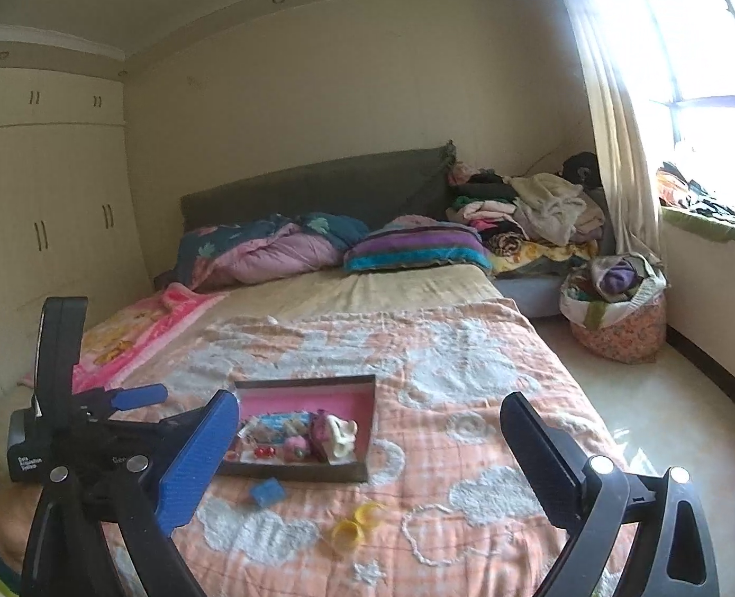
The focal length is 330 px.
How far away from the viewer does pixel (633, 247) sit? Measure in metres. A rough figure will do. Leave out the unit. 1.3
How far from the camera would you say pixel (123, 205) is? Measure in metres. A rough figure will do. Leave out the unit. 2.3
pixel (429, 97) further from lens than pixel (398, 414)
True or false? True.
Which is further off, pixel (239, 538) or pixel (168, 219)? pixel (168, 219)
Estimate the distance between the camera and pixel (263, 489). Measure in metres. A rough figure will do. Leave out the unit. 0.4
need distance pixel (239, 538) to pixel (429, 97)
Measure in metres. A rough figure will do. Leave out the unit. 2.6
